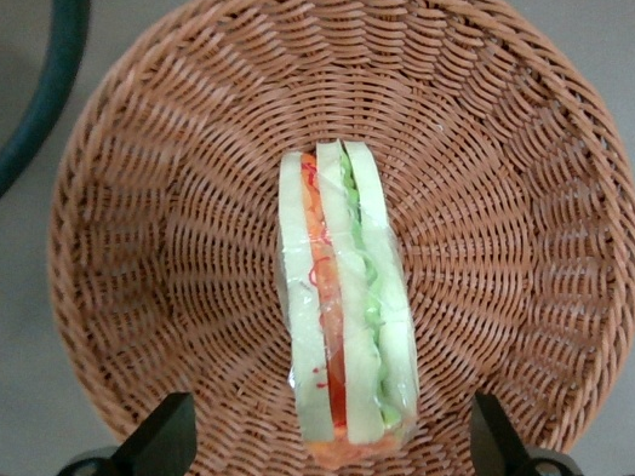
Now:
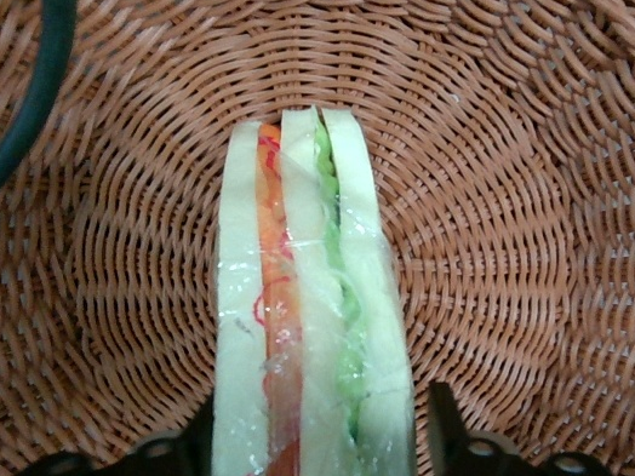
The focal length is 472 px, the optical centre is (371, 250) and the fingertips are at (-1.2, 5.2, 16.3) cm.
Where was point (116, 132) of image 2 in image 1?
[195, 162]
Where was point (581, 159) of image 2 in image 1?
[534, 168]
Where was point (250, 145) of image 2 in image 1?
[296, 170]
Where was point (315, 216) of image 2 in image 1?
[344, 216]
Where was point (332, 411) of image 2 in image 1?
[363, 332]
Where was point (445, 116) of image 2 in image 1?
[433, 141]
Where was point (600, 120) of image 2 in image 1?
[543, 141]
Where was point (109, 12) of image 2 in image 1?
[194, 81]
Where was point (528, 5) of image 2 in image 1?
[487, 63]
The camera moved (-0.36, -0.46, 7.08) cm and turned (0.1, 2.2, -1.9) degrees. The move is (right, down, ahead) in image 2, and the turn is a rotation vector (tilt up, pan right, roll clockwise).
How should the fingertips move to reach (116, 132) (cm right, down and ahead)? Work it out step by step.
In image 1: (195, 162)
Lens distortion: small
Without the rotation = (195, 162) rotated by (-0.1, -2.2, 1.9) degrees = (177, 155)
Parallax in x = 177 - 116 = 61 px
Pixels from centre = 177 - 371 = -194 px
Depth = (focal length * move right - pixels from centre * move ahead) / parallax = (472 * (-0.36) - (-194) * 7.08) / 61 = (-169.92 - (-1373.52)) / 61 = 1203.6 / 61 = 19.7 cm
Right of the camera = (x - centre x) * depth / focal length = (116 - 371) * 19.7 / 472 = -10.6 cm
Down from the camera = (y - centre y) * depth / focal length = (132 - 250) * 19.7 / 472 = -4.9 cm
Offset = (right, down, depth) - fingertips = (-10.6, -4.9, 19.7) - (-1.2, 5.2, 16.3) = (-9.4, -10.1, 3.4) cm
Between the fingers? no
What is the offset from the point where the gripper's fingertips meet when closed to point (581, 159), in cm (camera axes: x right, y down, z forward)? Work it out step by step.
In image 1: (534, 168)
Lens distortion: small
Without the rotation = (534, 168) rotated by (-0.1, -2.2, 1.9) degrees = (516, 175)
Parallax in x = 516 - 581 = -65 px
Pixels from centre = 516 - 371 = 145 px
Depth = (focal length * move right - pixels from centre * move ahead) / parallax = (472 * (-0.36) - 145 * 7.08) / (-65) = (-169.92 - 1026.6) / (-65) = -1196.52 / (-65) = 18.4 cm
Right of the camera = (x - centre x) * depth / focal length = (581 - 371) * 18.4 / 472 = 8.2 cm
Down from the camera = (y - centre y) * depth / focal length = (159 - 250) * 18.4 / 472 = -3.5 cm
Offset = (right, down, depth) - fingertips = (8.2, -3.5, 18.4) - (-1.2, 5.2, 16.3) = (9.4, -8.7, 2.1) cm
Between the fingers? no
